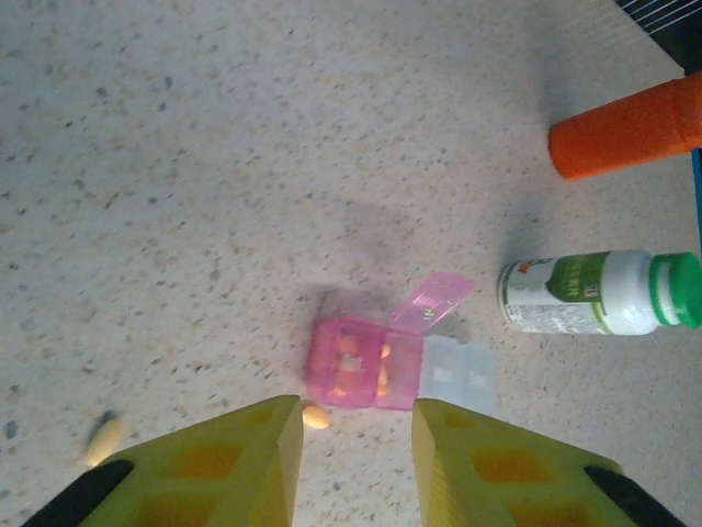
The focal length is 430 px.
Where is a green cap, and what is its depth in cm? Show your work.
Position in the image: (683, 266)
Edges: (675, 254), (675, 313)
Apparent size = 313 - 254 = 59 px
Real size ≈ 3.2 cm
Distance = focal length × real size / apparent size = 430 × 3.2 / 59 = 23.3 cm
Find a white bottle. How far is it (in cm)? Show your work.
Position in the image: (618, 291)
Edges: (599, 253), (599, 333)
Apparent size = 333 - 253 = 80 px
Real size ≈ 4.7 cm
Distance = focal length × real size / apparent size = 430 × 4.7 / 80 = 25.3 cm
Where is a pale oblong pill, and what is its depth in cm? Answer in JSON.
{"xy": [105, 439], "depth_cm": 15.3}
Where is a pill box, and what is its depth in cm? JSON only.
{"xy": [364, 362], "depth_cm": 19.6}
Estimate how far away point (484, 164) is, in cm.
30.4
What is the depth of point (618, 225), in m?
0.422
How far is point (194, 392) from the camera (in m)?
0.174
